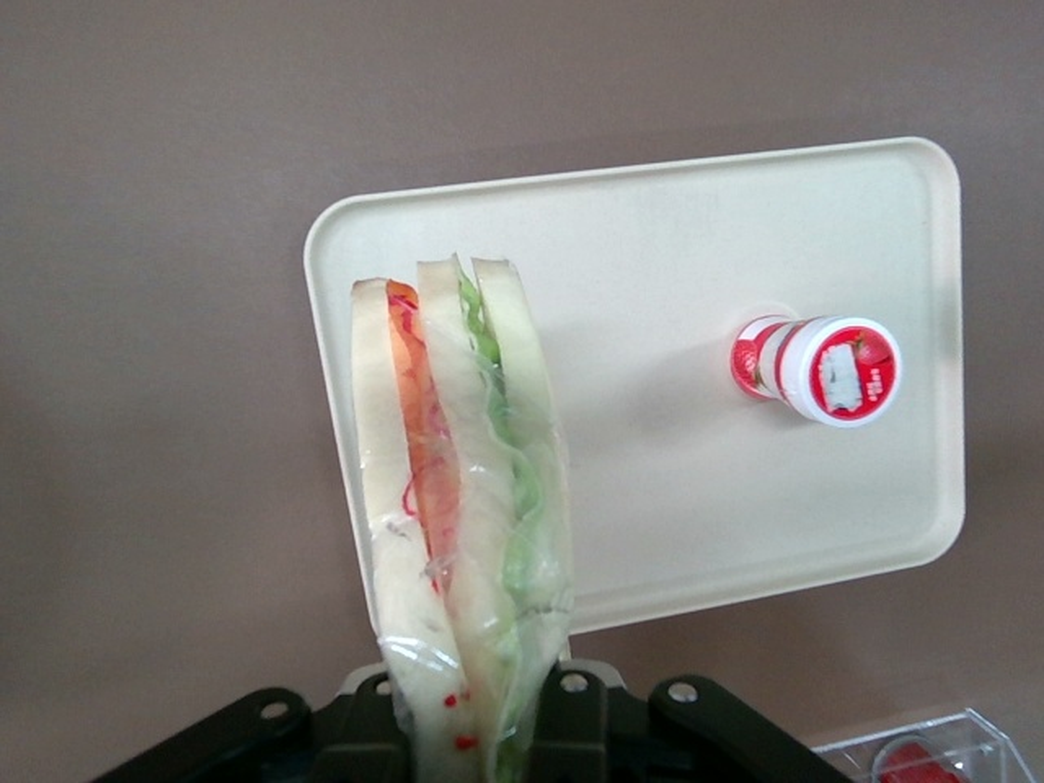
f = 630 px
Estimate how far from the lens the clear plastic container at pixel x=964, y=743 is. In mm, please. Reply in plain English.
The depth is 440 mm.
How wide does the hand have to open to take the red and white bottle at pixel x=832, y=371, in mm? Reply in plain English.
It measures about 49 mm.
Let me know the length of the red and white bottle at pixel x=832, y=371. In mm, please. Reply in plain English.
It comes to about 87 mm.
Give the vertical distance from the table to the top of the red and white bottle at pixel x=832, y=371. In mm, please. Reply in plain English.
It reaches 84 mm.
